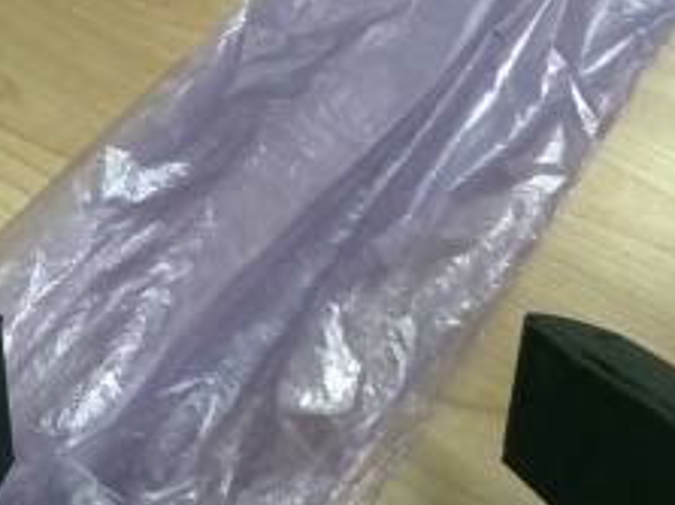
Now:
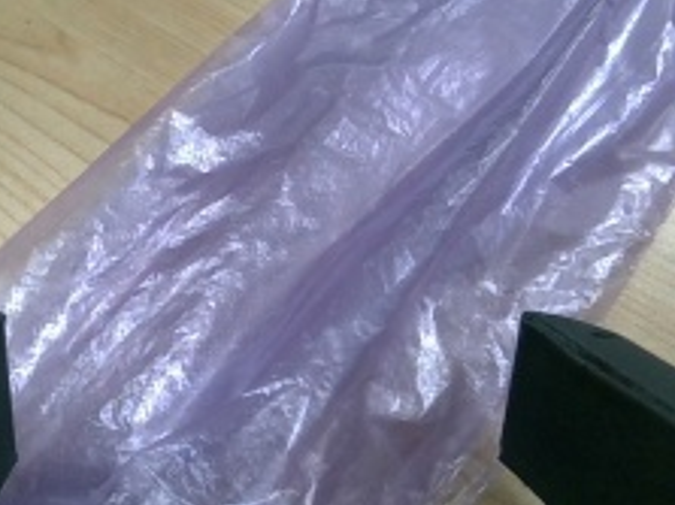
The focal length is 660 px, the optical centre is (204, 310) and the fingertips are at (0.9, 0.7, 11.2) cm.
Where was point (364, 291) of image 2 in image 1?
[269, 299]
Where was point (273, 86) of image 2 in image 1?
[200, 120]
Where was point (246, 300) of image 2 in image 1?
[173, 314]
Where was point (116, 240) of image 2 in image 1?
[57, 266]
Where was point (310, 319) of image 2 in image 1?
[220, 325]
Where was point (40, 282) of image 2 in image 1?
out of view
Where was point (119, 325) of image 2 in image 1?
[59, 341]
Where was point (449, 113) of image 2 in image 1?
[358, 137]
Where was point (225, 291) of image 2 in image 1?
[154, 307]
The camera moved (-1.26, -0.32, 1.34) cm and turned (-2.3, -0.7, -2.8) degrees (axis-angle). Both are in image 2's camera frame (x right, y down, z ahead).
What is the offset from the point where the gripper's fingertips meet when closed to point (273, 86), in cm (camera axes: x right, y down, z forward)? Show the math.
Match in image 1: (200, 120)
Lens distortion: small
Corrected for the turn = (200, 120) rotated by (2.3, 0.7, 2.8) degrees = (218, 91)
Parallax in x = 218 - 273 = -55 px
Pixels from centre = 218 - 204 = 14 px
Depth = (focal length * move right - pixels from centre * move ahead) / parallax = (660 * (-1.26) - 14 * 1.34) / (-55) = (-831.6 - 18.76) / (-55) = -850.36 / (-55) = 15.5 cm
Right of the camera = (x - centre x) * depth / focal length = (273 - 204) * 15.5 / 660 = 1.6 cm
Down from the camera = (y - centre y) * depth / focal length = (86 - 310) * 15.5 / 660 = -5.3 cm
From the fingertips = (right, down, depth) - fingertips = (1.6, -5.3, 15.5) - (0.9, 0.7, 11.2) = (0.7, -6.0, 4.3) cm
Would closing now pinch that exact spot? no
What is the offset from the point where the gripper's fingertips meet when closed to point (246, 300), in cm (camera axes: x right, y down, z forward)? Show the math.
Match in image 1: (173, 314)
Lens distortion: small
Corrected for the turn = (173, 314) rotated by (2.3, 0.7, 2.8) degrees = (182, 286)
Parallax in x = 182 - 246 = -64 px
Pixels from centre = 182 - 204 = -22 px
Depth = (focal length * move right - pixels from centre * move ahead) / parallax = (660 * (-1.26) - (-22) * 1.34) / (-64) = (-831.6 - (-29.48)) / (-64) = -802.12 / (-64) = 12.5 cm
Right of the camera = (x - centre x) * depth / focal length = (246 - 204) * 12.5 / 660 = 0.8 cm
Down from the camera = (y - centre y) * depth / focal length = (300 - 310) * 12.5 / 660 = -0.2 cm
From the fingertips = (right, down, depth) - fingertips = (0.8, -0.2, 12.5) - (0.9, 0.7, 11.2) = (-0.1, -0.9, 1.3) cm
Would closing now pinch that exact spot? maybe
